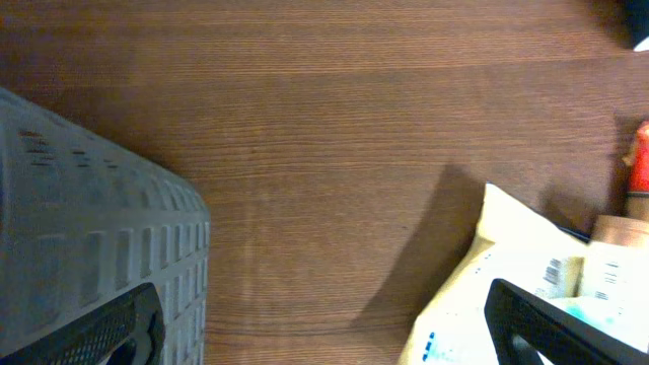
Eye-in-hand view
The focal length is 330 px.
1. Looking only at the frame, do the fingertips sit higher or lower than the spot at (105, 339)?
In the frame, the fingertips appear higher than the spot at (105, 339).
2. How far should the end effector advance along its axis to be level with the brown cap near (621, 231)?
17.3 centimeters.
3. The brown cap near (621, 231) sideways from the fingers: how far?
Approximately 26.7 centimeters to the right.
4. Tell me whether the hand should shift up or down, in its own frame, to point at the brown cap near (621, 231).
You'd move down.
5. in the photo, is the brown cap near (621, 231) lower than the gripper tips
No.
